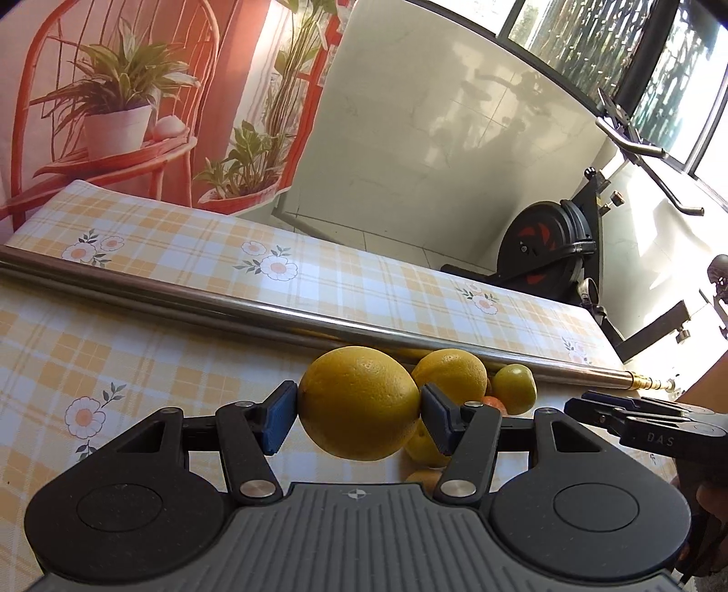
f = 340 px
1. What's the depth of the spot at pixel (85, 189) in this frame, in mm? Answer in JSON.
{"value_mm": 318}
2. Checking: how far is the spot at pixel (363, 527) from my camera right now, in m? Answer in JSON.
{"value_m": 0.05}
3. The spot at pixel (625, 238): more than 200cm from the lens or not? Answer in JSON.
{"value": false}
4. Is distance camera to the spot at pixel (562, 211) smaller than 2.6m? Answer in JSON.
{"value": true}
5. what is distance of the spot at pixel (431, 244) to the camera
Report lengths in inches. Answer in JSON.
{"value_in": 60}
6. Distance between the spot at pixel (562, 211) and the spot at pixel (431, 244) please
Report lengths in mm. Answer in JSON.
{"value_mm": 630}
